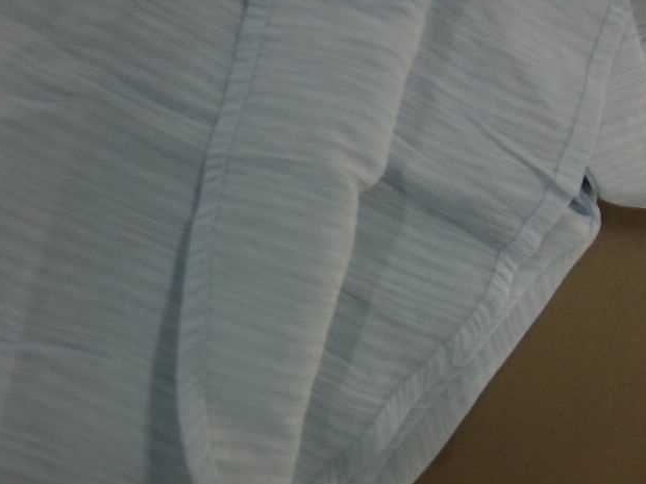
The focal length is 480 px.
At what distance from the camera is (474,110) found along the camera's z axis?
0.168 metres

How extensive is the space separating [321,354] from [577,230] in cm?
10.2

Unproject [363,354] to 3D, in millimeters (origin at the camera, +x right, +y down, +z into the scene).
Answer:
(13, 37, 160)

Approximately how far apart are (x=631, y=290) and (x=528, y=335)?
1.92 inches

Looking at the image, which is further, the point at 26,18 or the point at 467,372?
the point at 467,372

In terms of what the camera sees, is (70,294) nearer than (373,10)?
Yes

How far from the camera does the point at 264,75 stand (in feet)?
0.506

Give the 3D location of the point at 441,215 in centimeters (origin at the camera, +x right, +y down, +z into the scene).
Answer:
(4.0, -0.9, 16.4)

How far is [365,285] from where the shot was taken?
0.161 metres

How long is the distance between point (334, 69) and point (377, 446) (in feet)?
0.411

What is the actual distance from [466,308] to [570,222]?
50 millimetres

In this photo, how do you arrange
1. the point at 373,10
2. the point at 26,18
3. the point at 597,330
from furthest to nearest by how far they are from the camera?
the point at 597,330
the point at 373,10
the point at 26,18

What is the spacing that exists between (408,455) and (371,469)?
14 millimetres

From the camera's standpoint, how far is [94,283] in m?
0.143

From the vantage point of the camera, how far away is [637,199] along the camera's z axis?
6.83 inches

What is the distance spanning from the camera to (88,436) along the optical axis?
14.2 cm

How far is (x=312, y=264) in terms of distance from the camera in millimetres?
157

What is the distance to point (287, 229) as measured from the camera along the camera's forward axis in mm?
155

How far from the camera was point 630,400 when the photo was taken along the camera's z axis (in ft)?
0.616

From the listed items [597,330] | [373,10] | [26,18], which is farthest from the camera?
[597,330]

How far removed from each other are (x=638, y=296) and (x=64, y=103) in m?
0.215

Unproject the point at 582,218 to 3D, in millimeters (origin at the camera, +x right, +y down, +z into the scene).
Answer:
(94, -9, 174)
